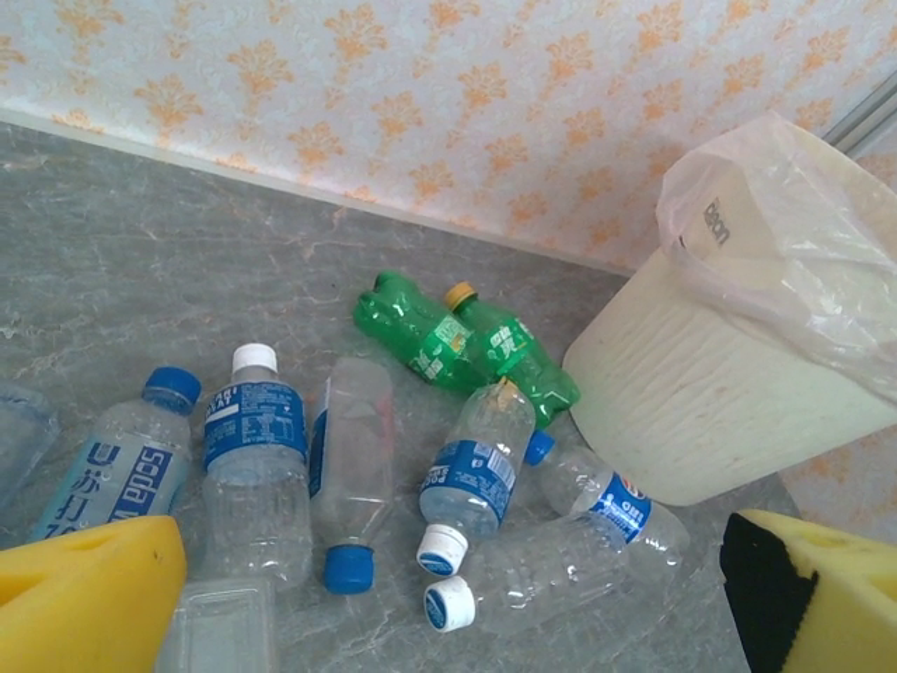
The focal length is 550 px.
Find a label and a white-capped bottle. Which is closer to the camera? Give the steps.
Label: at (247, 414), depth ≈ 34.0 cm
White-capped bottle: at (471, 477), depth ≈ 39.0 cm
Compare the depths: 34.0 < 39.0
Closer: label
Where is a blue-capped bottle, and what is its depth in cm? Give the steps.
Position in the image: (129, 470)
Edges: (84, 442), (175, 494)
Size in pixels = √((175 − 84)² + (494 − 442)²) = 105 px
Real size ≈ 5.6 cm
Distance from the camera = focal length × real size ÷ size in pixels = 550 × 5.6 ÷ 105 = 29.3 cm
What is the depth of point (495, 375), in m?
0.501
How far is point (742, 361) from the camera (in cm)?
42.1
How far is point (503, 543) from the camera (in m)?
0.393
